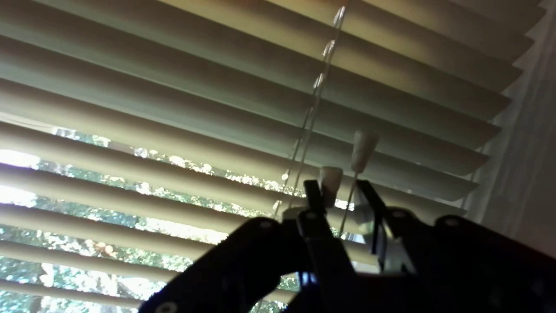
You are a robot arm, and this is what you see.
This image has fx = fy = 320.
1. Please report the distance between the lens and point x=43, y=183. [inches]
approximately 6.6 inches
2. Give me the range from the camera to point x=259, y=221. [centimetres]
approximately 12.0 centimetres
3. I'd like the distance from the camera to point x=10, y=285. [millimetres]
approximately 171 millimetres
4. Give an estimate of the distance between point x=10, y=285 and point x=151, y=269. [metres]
approximately 0.071 metres
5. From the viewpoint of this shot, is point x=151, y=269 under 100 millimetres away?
nope
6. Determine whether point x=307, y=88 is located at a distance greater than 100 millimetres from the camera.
yep
